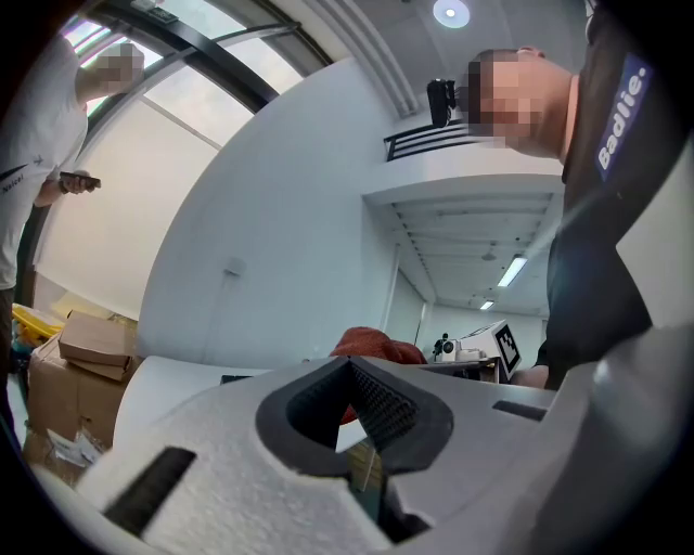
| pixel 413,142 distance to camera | 172.8 centimetres |
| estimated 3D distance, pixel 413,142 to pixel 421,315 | 469.8 centimetres |
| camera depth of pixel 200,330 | 59.1 centimetres |
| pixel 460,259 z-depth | 261.6 centimetres |
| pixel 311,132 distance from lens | 100.4 centimetres |
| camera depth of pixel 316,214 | 113.2 centimetres |
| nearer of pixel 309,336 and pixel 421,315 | pixel 309,336 |
